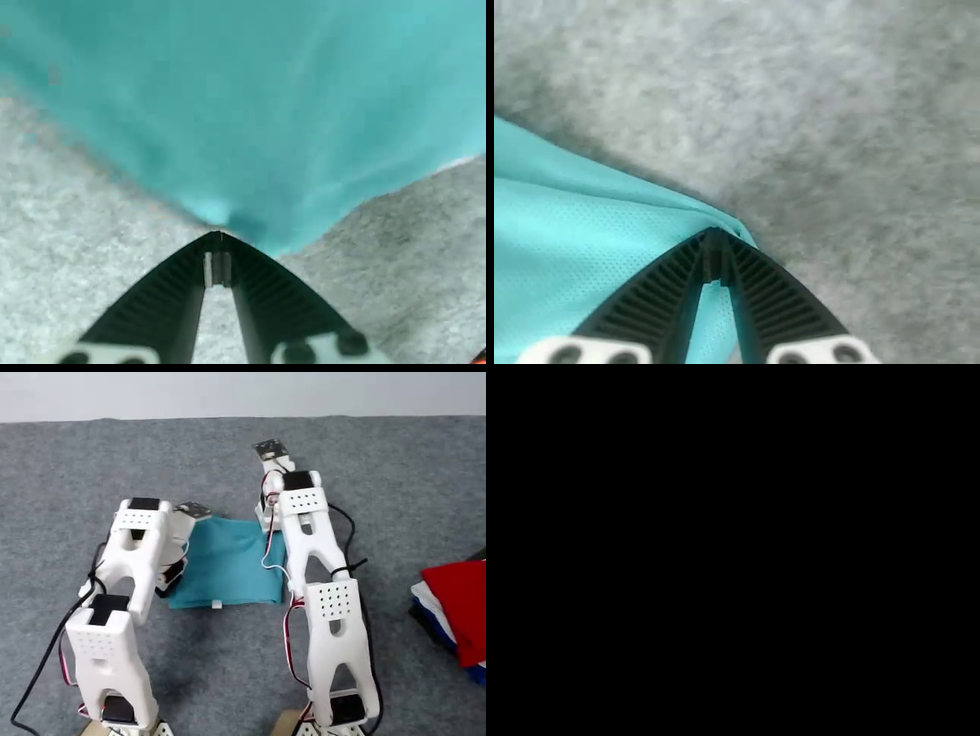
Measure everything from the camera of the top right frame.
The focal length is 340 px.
Prompt: How far away does the spot at (497, 67) sit from the point where this was shot?
Response: 0.11 m or so.

Prompt: From where this photo was taken, how far away is the spot at (856, 320)?
Response: It's about 0.13 m away.

Prompt: If you stretched a string from the teal shirt at (578, 251) straight to the spot at (856, 320), how long would it be?
Response: Estimated: 0.10 m.

Prompt: Distance of the teal shirt at (578, 251) from the lens?
Response: That's 0.12 m.

Prompt: Depth of the spot at (672, 74) from the viewer?
Response: The spot at (672, 74) sits about 0.11 m away.

Prompt: What's the depth to the spot at (775, 266)?
Response: Estimated at 0.10 m.

